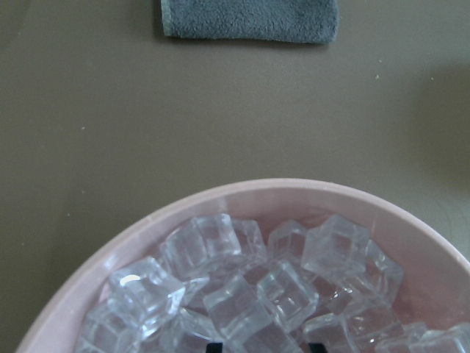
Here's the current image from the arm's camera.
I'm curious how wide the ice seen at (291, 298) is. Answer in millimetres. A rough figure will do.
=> It measures about 22 millimetres.
